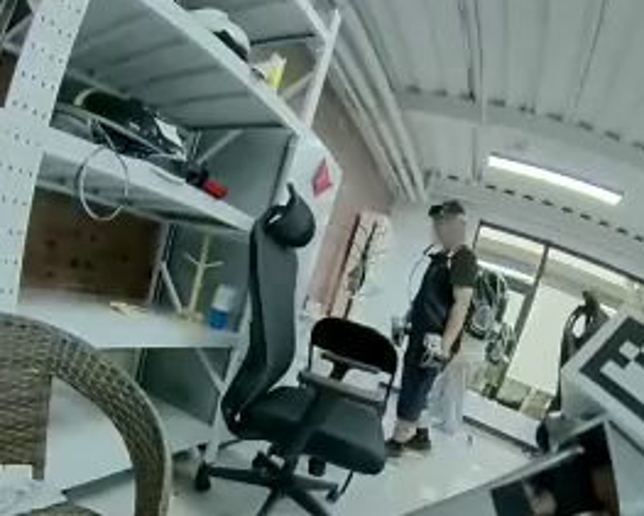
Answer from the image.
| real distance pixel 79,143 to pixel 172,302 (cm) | 106 |
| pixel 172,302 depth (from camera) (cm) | 165 |
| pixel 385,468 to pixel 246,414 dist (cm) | 136 |
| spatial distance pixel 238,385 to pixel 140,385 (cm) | 83 |
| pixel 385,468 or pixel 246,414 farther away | pixel 385,468 |
